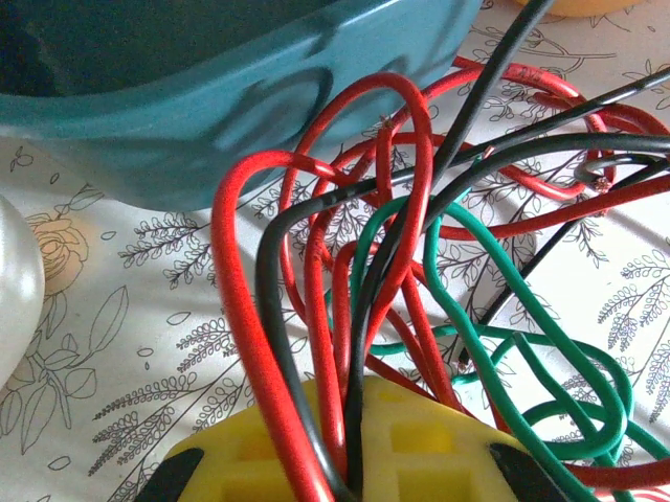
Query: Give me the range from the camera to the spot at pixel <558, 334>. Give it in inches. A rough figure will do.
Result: 3 inches, roughly.
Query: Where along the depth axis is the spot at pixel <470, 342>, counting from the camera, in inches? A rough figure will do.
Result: Maybe 3 inches.
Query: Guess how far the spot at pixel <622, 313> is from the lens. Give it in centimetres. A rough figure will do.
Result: 12 centimetres or so.
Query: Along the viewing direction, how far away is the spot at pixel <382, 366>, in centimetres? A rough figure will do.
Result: Roughly 11 centimetres from the viewpoint.
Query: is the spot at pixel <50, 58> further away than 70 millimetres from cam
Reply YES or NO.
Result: YES
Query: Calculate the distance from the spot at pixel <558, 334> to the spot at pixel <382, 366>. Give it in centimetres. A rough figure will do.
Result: Somewhere around 5 centimetres.
